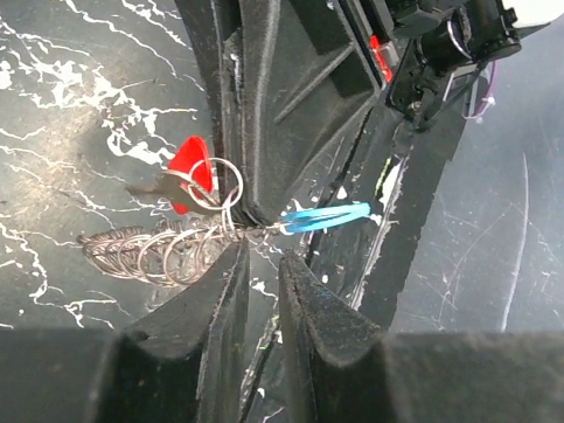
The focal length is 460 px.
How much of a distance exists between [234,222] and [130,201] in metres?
0.284

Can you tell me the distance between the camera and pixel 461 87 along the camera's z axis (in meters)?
0.582

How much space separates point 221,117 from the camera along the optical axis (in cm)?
16.3

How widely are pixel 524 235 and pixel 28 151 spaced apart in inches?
23.42

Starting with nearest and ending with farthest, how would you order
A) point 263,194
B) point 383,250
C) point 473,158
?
point 263,194 → point 383,250 → point 473,158

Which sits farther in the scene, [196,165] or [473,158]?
[473,158]

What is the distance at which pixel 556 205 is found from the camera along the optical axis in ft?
2.131

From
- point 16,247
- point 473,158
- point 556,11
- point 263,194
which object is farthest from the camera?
point 473,158

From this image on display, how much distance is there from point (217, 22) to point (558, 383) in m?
0.164

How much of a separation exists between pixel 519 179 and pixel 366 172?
24.6cm

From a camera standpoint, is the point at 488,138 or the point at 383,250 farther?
the point at 488,138

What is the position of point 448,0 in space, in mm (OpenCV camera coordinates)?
(105, -132, 286)

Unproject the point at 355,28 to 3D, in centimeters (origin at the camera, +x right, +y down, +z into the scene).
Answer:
(2.9, -7.2, 17.8)

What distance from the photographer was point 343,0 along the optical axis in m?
0.173

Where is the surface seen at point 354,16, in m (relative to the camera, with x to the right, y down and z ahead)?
(0.028, -0.076, 0.176)

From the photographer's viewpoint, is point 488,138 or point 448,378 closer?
point 448,378

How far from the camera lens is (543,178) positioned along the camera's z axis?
64.4cm

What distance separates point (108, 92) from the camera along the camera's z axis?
41.3 cm

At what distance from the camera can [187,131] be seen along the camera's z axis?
44.0 cm

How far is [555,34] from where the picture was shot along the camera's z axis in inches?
26.96

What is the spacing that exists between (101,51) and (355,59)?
31.7cm

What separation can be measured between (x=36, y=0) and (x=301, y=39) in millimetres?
338

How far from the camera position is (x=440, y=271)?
552 millimetres
